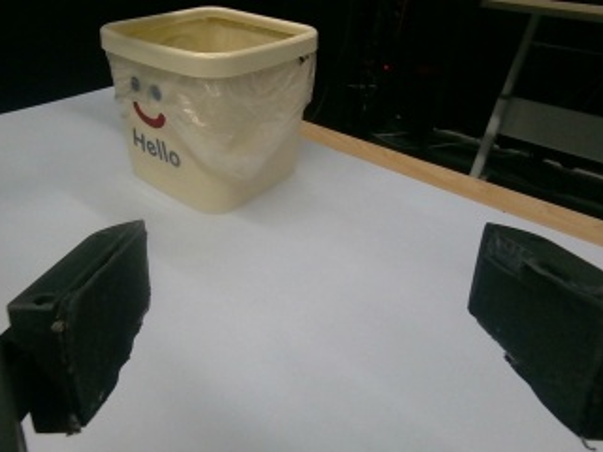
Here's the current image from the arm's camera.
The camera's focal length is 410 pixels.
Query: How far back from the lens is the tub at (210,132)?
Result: 13.2 inches
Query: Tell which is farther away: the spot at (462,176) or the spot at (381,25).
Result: The spot at (381,25)
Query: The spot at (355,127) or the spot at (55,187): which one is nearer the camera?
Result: The spot at (55,187)
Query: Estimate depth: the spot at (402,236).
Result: 15.2 inches
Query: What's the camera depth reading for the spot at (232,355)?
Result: 10.3 inches
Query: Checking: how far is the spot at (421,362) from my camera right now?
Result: 10.8 inches
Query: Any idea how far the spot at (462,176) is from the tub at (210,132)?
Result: 13.8 inches
